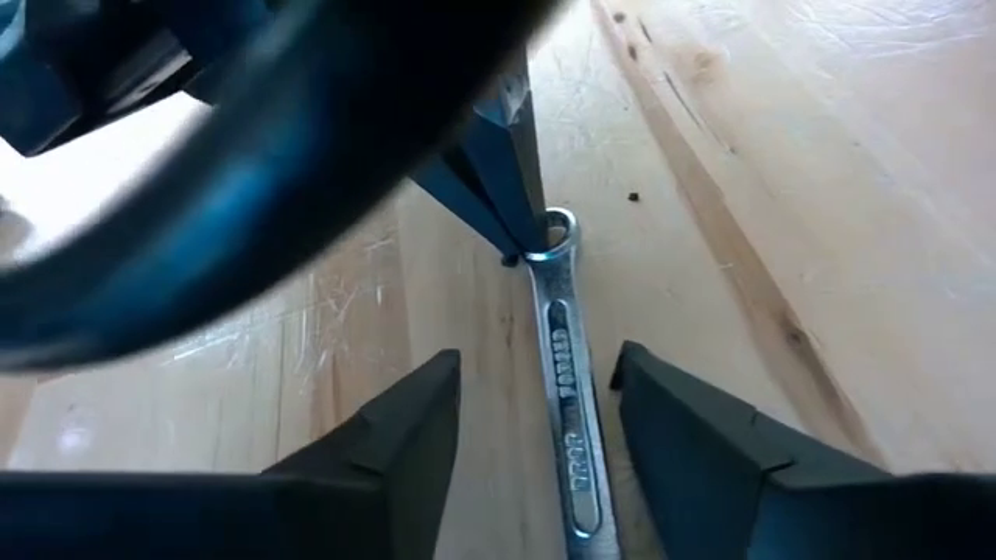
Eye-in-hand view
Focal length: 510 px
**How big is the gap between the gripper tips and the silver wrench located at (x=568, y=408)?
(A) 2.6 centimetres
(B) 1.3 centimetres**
B

